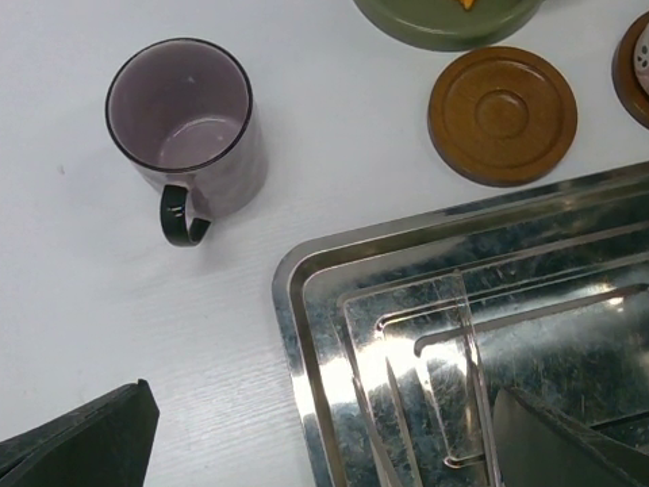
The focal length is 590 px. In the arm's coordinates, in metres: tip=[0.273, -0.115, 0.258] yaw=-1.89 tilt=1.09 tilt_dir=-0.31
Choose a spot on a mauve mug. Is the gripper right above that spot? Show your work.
Mauve mug: at (179, 99)
Where the gripper would land: (345, 430)
Error right in the picture ~ -0.113 m
Error up in the picture ~ 0.218 m
Picture right, in the arm's axes = (cos(yaw), sin(yaw)) = (cos(-1.89), sin(-1.89)) = (-0.314, -0.949)
Picture up, in the arm's axes = (-sin(yaw), cos(yaw)) = (0.949, -0.314)
Move = error right * picture right + error up * picture up = -0.113 * (-0.314, -0.949) + 0.218 * (0.949, -0.314) = (0.242, 0.039) m
New position = tip + move = (0.273, -0.115) + (0.242, 0.039) = (0.515, -0.076) m
Distance to move = sqrt(0.242**2 + 0.039**2) = 0.245 m
Lined up (within 0.02 m)? 0.245 >= 0.02, so no
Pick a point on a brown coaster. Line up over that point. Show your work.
Brown coaster: at (502, 106)
Where the gripper would land: (345, 430)
Error right in the picture ~ 0.114 m
Error up in the picture ~ 0.237 m
Picture right, in the arm's axes = (cos(yaw), sin(yaw)) = (cos(-1.89), sin(-1.89)) = (-0.314, -0.949)
Picture up, in the arm's axes = (-sin(yaw), cos(yaw)) = (0.949, -0.314)
Move = error right * picture right + error up * picture up = 0.114 * (-0.314, -0.949) + 0.237 * (0.949, -0.314) = (0.189, -0.183) m
New position = tip + move = (0.273, -0.115) + (0.189, -0.183) = (0.462, -0.298) m
Distance to move = sqrt(0.189**2 + (-0.183)**2) = 0.263 m
Lined up to begin with (within 0.02 m)? 0.263 >= 0.02, so no
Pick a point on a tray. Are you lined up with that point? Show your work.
Tray: at (617, 269)
Where the gripper would land: (345, 430)
Error right in the picture ~ 0.191 m
Error up in the picture ~ 0.113 m
Picture right, in the arm's axes = (cos(yaw), sin(yaw)) = (cos(-1.89), sin(-1.89)) = (-0.314, -0.949)
Picture up, in the arm's axes = (-sin(yaw), cos(yaw)) = (0.949, -0.314)
Move = error right * picture right + error up * picture up = 0.191 * (-0.314, -0.949) + 0.113 * (0.949, -0.314) = (0.047, -0.217) m
New position = tip + move = (0.273, -0.115) + (0.047, -0.217) = (0.320, -0.332) m
Distance to move = sqrt(0.047**2 + (-0.217)**2) = 0.222 m
Lined up (within 0.02 m)? 0.222 >= 0.02, so no
